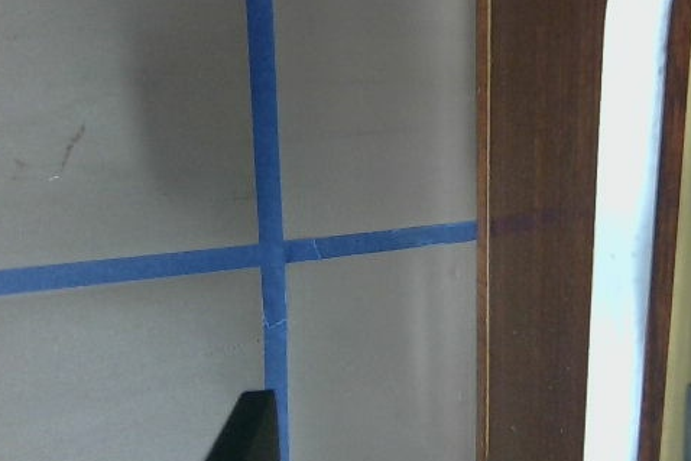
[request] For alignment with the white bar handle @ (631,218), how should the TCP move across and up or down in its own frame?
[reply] 33 millimetres right, 46 millimetres up.
